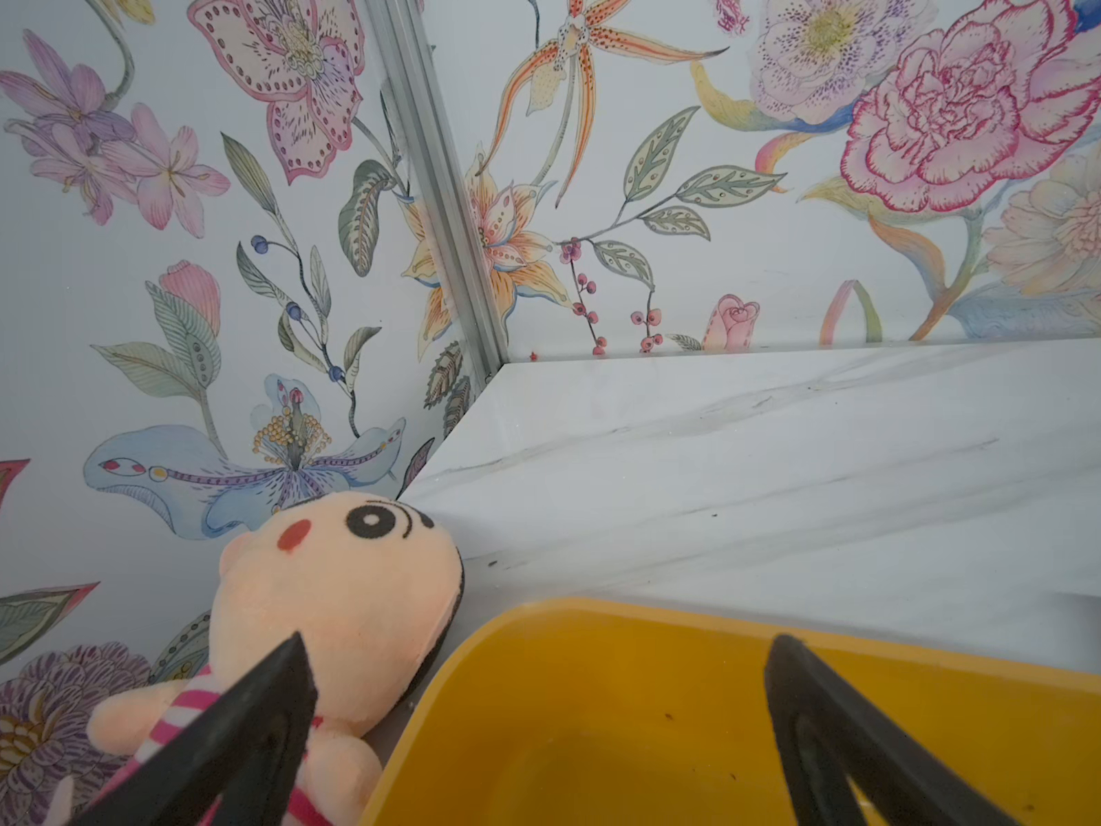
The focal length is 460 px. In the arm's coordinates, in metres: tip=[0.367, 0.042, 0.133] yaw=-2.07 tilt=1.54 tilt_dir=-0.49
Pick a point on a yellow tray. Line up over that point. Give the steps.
Yellow tray: pixel (594, 710)
Spot straight below the gripper: below the image
Error right in the image ~ 0.002 m
Error up in the image ~ 0.052 m
Image right, in the arm's axes = (cos(yaw), sin(yaw)) = (cos(-2.07), sin(-2.07)) = (-0.479, -0.878)
Image up, in the arm's axes = (-sin(yaw), cos(yaw)) = (0.878, -0.479)
Move = error right * image right + error up * image up = 0.002 * (-0.479, -0.878) + 0.052 * (0.878, -0.479) = (0.045, -0.027) m
Goal = tip + move = (0.367, 0.042) + (0.045, -0.027) = (0.412, 0.015) m
Length of the move = sqrt(0.045**2 + (-0.027)**2) = 0.052 m
Lined up already (within 0.02 m)? 0.052 >= 0.02, so no
